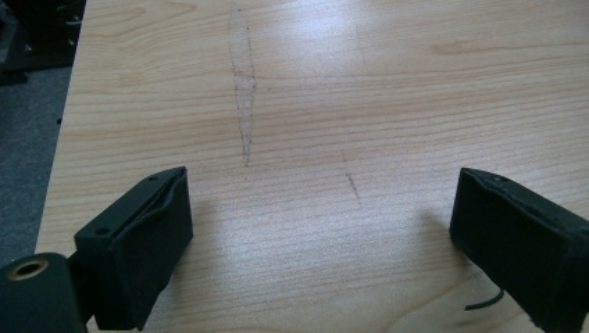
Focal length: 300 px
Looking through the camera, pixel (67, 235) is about 10 cm away.
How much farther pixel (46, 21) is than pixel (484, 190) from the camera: 88 cm.
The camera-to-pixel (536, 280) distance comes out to 6 cm.
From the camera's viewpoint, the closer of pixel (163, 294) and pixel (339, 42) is pixel (163, 294).
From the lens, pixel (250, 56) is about 14 cm away.
